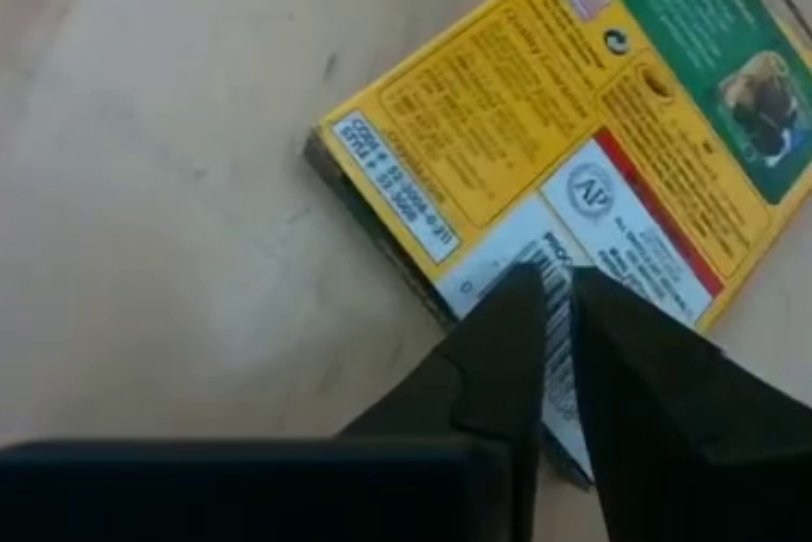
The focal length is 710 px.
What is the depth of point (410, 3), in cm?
12.4
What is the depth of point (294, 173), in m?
0.11
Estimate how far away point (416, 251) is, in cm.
10.4
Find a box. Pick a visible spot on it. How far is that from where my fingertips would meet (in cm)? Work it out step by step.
Where the fingertips would meet: pixel (557, 291), depth ≈ 11.0 cm
Box: pixel (608, 131), depth ≈ 12.5 cm
Forward = object depth - fingertip depth = 12.5 - 11.0 = 1.5 cm
Right of the fingertips ≈ 1.0 cm
Down from the fingertips ≈ -2.6 cm
Straight-line distance = √(forward² + right² + down²) = √(1.5² + 1.0² + (-2.6)²) = 3.2 cm
